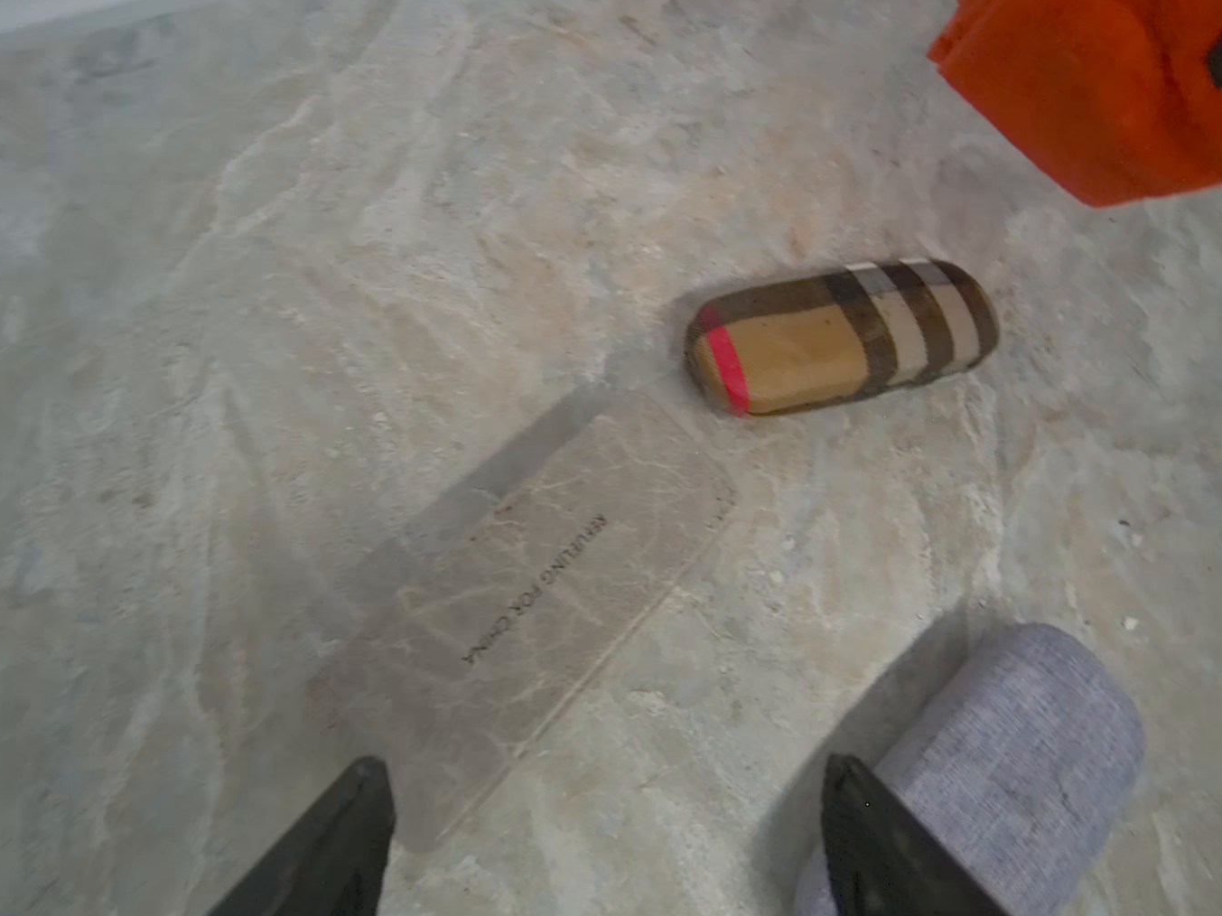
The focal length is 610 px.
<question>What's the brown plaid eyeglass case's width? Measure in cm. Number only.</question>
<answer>5.9</answer>
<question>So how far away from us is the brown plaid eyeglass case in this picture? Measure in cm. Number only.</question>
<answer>26.9</answer>
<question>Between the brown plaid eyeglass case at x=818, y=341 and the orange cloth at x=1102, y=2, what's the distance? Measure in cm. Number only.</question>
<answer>15.2</answer>
